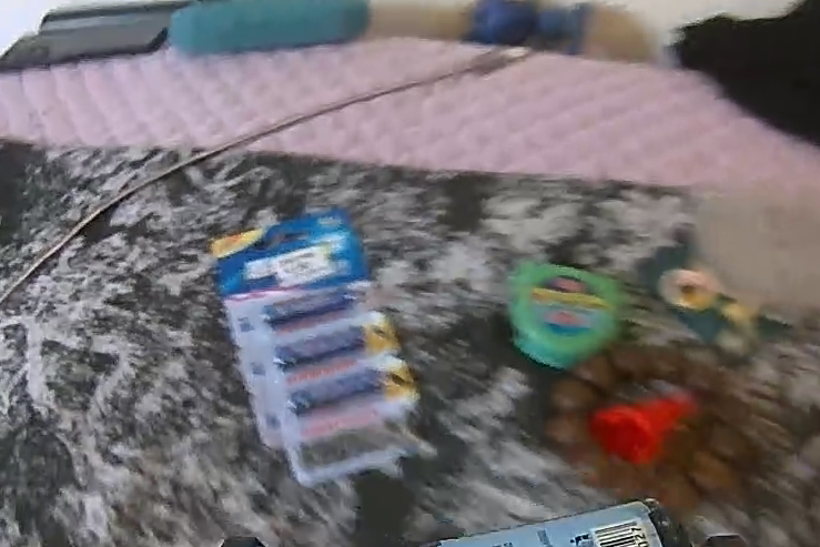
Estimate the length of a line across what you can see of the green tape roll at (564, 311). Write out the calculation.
True size: about 6.6 cm
Edges: (508, 308), (621, 327)
Size in pixels = sqrt((621 - 508)^2 + (327 - 308)^2) = 115 px
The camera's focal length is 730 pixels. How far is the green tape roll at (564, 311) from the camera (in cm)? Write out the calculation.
Depth = focal length * true size / size in pixels = 730 * 6.6 / 115 = 41.9 cm
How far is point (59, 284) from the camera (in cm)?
43.6
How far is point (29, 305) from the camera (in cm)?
42.5
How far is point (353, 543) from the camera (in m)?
0.34
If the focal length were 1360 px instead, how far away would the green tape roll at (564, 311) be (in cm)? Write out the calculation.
Depth = focal length * true size / size in pixels = 1360 * 6.6 / 115 = 78.1 cm
